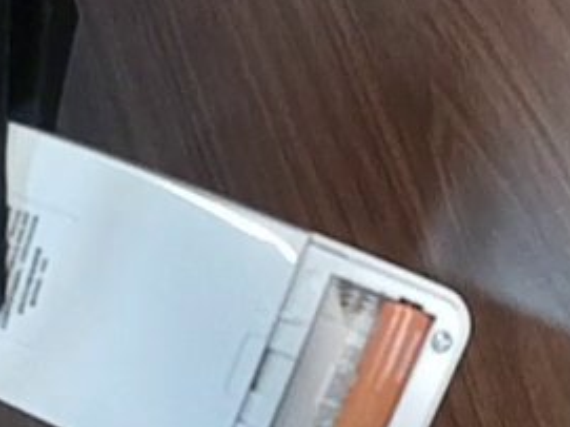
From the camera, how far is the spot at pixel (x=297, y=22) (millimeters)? 297
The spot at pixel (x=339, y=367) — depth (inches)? 5.2
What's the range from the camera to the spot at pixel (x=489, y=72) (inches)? 9.9
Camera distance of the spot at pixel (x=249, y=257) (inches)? 5.1
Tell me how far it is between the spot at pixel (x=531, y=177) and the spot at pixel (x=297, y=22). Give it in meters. 0.121
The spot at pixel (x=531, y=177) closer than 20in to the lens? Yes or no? Yes.
